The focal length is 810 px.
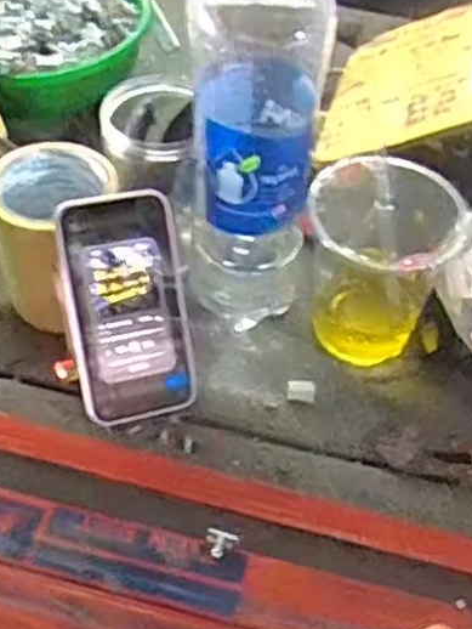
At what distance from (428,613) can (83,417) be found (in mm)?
283

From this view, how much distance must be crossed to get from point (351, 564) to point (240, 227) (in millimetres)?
243

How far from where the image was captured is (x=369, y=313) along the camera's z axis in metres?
0.66

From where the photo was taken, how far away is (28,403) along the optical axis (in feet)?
2.04

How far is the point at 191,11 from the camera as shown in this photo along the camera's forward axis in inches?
19.16

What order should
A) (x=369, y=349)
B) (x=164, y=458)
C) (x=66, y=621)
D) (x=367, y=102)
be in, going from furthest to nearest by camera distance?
1. (x=367, y=102)
2. (x=369, y=349)
3. (x=164, y=458)
4. (x=66, y=621)

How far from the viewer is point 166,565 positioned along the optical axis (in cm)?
52.6

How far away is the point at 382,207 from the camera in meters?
0.58

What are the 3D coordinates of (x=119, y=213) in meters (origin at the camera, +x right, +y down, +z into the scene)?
(-0.081, -0.070, 0.574)

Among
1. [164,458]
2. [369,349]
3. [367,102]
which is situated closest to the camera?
[164,458]

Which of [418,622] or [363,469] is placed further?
[363,469]

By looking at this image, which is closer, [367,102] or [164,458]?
[164,458]

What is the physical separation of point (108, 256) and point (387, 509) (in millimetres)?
267

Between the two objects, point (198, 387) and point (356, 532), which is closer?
point (356, 532)

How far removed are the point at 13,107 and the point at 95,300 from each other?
0.887 feet

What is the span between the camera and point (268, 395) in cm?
64.0

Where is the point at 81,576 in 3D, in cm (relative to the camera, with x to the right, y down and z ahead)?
(-9.9, 16.7, 51.9)

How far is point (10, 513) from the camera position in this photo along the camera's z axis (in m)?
0.54

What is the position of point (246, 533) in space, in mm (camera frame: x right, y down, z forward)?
(7, 148, 544)

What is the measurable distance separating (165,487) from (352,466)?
0.14 metres

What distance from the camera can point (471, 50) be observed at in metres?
0.70

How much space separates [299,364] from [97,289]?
0.584ft

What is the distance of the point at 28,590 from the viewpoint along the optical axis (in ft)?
1.67
